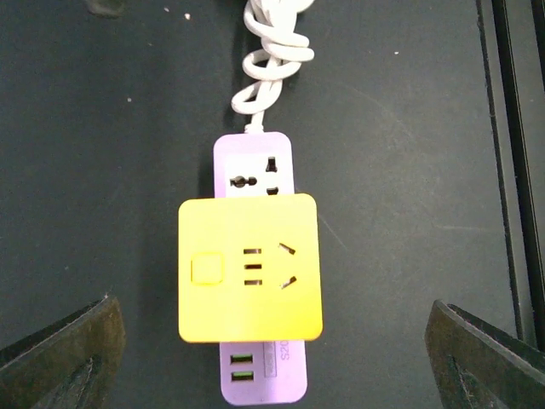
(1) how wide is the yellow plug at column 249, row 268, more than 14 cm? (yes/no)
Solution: No
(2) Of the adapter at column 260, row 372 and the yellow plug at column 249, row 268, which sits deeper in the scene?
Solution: It's the adapter.
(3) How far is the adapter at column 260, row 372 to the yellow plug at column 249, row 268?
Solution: Straight line: 8.3 cm.
